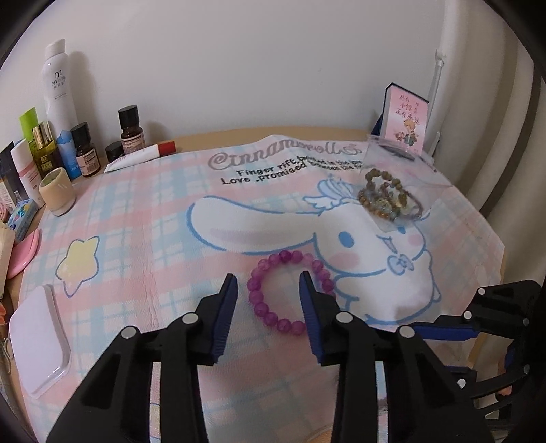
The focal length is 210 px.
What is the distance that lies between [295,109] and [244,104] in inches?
4.40

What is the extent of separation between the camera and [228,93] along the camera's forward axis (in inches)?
12.37

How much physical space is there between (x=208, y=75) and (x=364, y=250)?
13.90 inches

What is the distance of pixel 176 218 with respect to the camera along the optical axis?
18.6 centimetres

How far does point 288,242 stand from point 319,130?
0.331 metres

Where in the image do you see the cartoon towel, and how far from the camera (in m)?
(143, 218), 0.181 m

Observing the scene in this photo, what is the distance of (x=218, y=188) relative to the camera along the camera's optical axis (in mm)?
223

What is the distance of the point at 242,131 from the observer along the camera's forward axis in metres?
0.355

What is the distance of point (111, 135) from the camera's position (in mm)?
262

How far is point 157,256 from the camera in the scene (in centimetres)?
15.6

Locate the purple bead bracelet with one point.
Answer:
(289, 289)

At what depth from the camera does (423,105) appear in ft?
1.047

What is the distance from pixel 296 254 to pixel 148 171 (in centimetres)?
21.4

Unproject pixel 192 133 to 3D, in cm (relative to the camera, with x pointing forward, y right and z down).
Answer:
(34.0, -14.3, -17.7)

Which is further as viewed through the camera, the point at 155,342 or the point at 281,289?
the point at 281,289

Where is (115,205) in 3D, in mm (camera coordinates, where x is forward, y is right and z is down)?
(188, -172, -26)

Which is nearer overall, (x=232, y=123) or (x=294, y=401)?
(x=294, y=401)

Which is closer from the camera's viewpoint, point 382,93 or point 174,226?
point 174,226

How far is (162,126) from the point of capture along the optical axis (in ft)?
0.999
